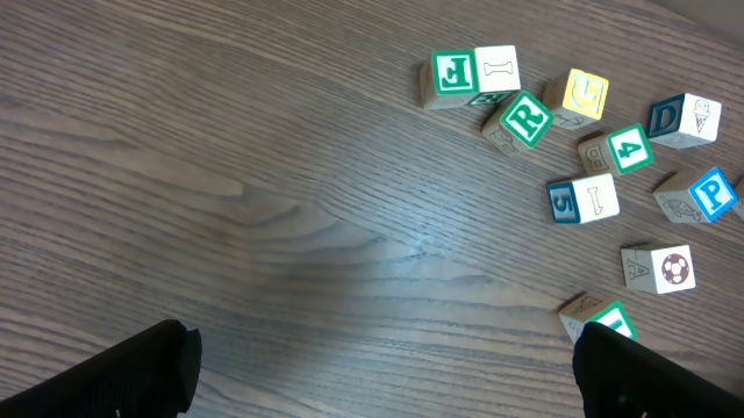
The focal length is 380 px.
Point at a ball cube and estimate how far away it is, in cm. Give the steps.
Pixel: (657, 265)
Opposite edges: (654, 245), (662, 292)
Size in the image = sqrt((662 - 654)**2 + (292 - 245)**2) = 48 px
Physical size ~ 3.3 cm
Distance from the camera = focal length * physical size / size in the image = 380 * 3.3 / 48 = 26.1 cm
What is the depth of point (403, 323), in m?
0.264
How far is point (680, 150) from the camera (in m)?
0.299
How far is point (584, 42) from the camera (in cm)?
29.2
